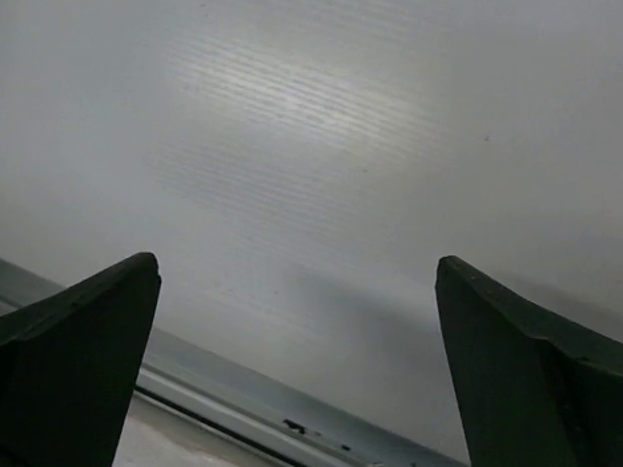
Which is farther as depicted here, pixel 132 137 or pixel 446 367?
pixel 132 137

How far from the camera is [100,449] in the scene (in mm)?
115

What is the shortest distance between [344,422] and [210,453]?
67 mm

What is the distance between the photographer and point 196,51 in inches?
9.80

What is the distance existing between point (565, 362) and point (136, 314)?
100 mm

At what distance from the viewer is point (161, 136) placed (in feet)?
0.845

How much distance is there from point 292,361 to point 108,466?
0.134 metres

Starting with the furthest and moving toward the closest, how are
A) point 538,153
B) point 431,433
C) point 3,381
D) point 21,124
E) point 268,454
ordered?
point 21,124, point 268,454, point 431,433, point 538,153, point 3,381

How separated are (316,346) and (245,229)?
0.209ft

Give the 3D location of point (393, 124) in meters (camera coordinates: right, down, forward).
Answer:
(0.036, -0.048, 0.227)

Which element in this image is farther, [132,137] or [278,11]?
[132,137]

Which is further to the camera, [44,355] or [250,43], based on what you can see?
[250,43]

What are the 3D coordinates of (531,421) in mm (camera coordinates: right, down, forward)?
(36, 30, 86)

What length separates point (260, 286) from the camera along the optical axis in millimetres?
250

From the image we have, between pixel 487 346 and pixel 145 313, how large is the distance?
88mm

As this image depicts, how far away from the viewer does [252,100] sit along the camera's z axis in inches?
9.57

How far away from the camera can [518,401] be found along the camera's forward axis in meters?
0.092

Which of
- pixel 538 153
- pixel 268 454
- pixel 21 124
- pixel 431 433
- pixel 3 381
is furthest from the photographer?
pixel 21 124

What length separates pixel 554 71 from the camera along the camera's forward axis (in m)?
0.207

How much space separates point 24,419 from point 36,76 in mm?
243

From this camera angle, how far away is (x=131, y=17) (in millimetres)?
257

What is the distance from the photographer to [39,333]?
0.293ft

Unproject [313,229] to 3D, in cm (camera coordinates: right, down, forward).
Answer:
(0.1, -0.2, 24.0)
